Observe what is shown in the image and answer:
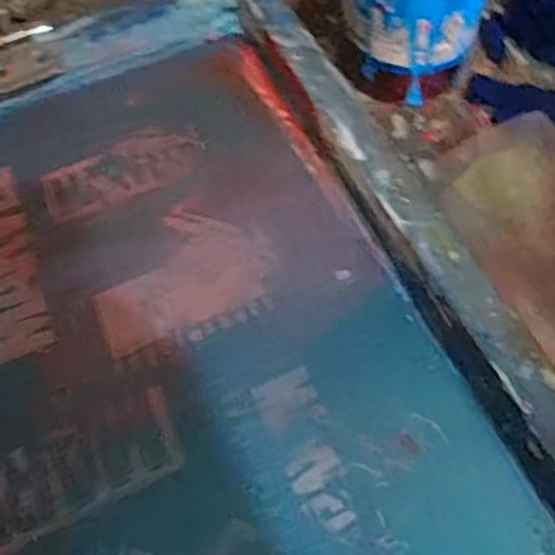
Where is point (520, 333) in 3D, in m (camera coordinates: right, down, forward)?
(0.138, 0.030, 0.414)

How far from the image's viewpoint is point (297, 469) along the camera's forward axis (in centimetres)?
43.3

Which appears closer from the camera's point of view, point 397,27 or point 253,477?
point 253,477

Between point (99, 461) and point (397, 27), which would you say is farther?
point (397, 27)

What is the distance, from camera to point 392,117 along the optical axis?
0.578 meters

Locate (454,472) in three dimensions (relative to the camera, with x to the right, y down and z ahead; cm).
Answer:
(9.8, 10.3, 42.0)

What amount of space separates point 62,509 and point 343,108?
30.1 cm

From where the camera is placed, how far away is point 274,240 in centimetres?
50.4

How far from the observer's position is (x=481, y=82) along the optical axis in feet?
1.911

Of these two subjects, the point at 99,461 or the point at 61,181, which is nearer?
the point at 99,461

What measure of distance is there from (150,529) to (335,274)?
0.180 metres

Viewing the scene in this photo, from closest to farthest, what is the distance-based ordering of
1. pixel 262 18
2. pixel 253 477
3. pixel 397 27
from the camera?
pixel 253 477 → pixel 397 27 → pixel 262 18

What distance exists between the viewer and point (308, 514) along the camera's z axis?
42.1 centimetres

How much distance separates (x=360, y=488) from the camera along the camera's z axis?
424mm

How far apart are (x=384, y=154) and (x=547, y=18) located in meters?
0.237

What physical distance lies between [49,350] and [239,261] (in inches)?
5.10

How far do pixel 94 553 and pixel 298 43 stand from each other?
360 millimetres

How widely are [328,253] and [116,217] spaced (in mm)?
153

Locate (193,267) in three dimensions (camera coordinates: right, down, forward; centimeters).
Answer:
(-5.5, -0.9, 50.0)

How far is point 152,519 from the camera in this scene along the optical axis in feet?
1.395

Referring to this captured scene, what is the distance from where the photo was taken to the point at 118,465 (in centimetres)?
44.0

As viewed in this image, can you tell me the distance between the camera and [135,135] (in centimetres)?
55.7

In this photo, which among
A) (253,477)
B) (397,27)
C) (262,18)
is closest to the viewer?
(253,477)
